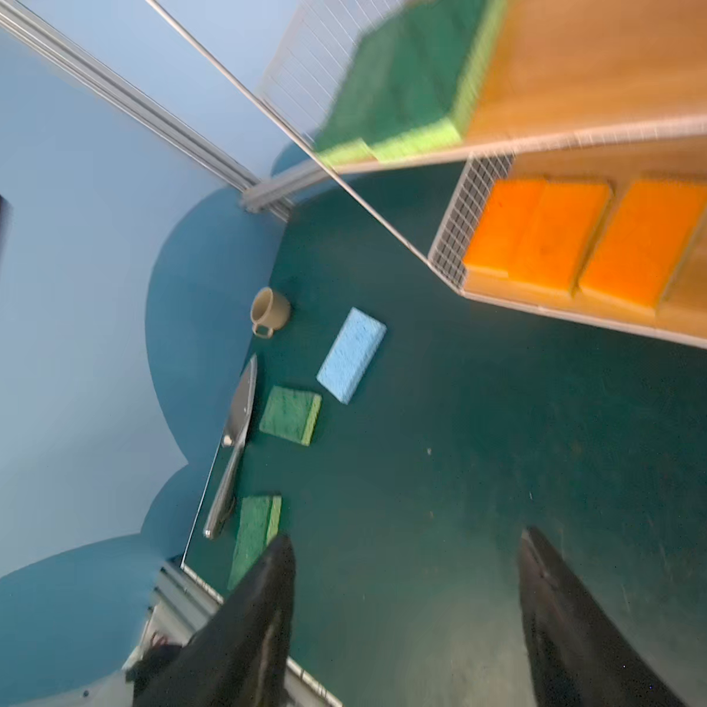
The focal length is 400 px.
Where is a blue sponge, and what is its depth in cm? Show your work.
Location: (361, 332)
Edges: (330, 392), (370, 317)
Size in the image = √((370 − 330)² + (392 − 317)²) = 85 px
Physical size ≈ 12.2 cm
Depth = focal length × physical size ÷ size in the image = 400 × 12.2 ÷ 85 = 57.4 cm
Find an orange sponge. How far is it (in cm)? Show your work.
Location: (663, 207)
Edges: (614, 302), (676, 180)
Size in the image = √((676 − 614)² + (302 − 180)²) = 137 px
Physical size ≈ 12.0 cm
Depth = focal length × physical size ÷ size in the image = 400 × 12.0 ÷ 137 = 35.0 cm
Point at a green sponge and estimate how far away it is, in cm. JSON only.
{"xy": [294, 406], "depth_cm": 64.1}
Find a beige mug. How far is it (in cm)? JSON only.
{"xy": [271, 310], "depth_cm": 73.1}
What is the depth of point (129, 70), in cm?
68.8
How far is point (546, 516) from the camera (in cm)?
36.9
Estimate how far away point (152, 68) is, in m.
0.67
